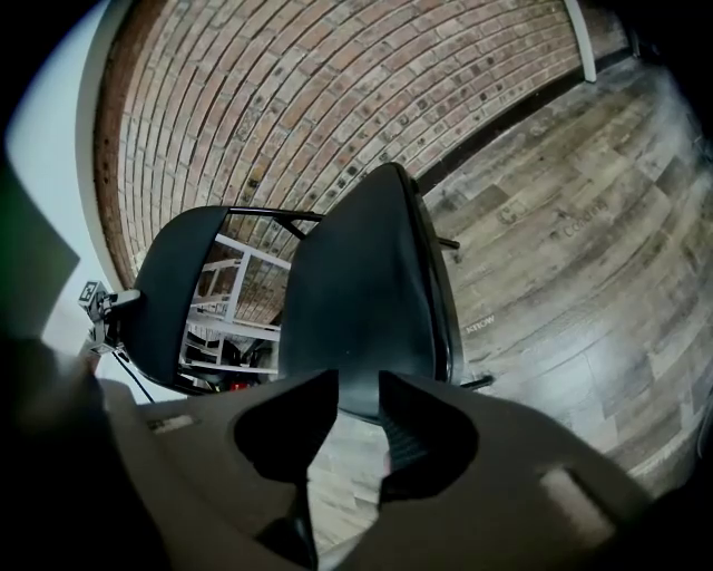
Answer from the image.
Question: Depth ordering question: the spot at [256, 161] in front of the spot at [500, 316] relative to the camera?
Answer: No

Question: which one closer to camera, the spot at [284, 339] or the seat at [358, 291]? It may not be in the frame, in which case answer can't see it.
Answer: The seat at [358, 291]

